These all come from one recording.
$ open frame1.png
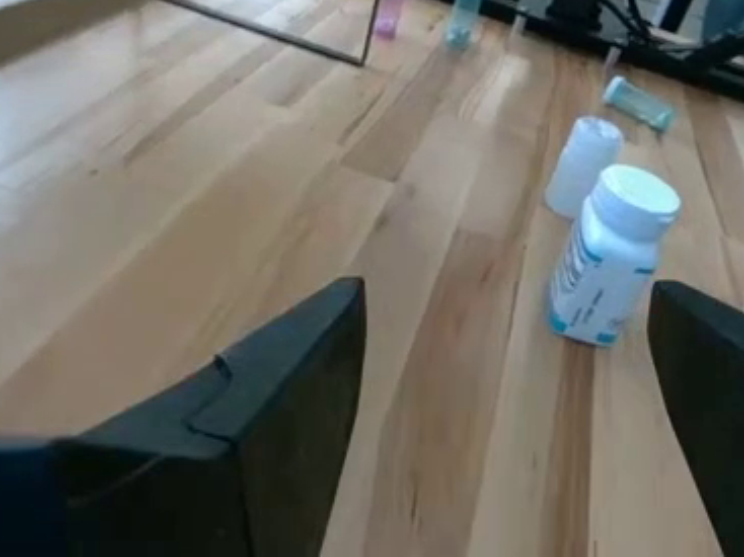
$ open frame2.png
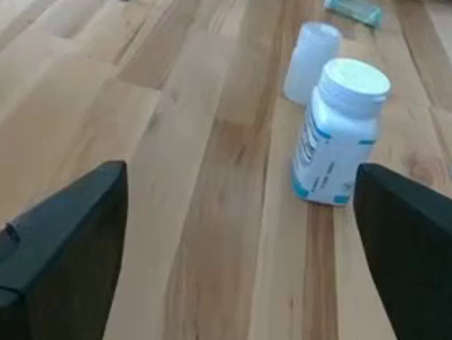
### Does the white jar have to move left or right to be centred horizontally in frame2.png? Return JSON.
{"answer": "left"}

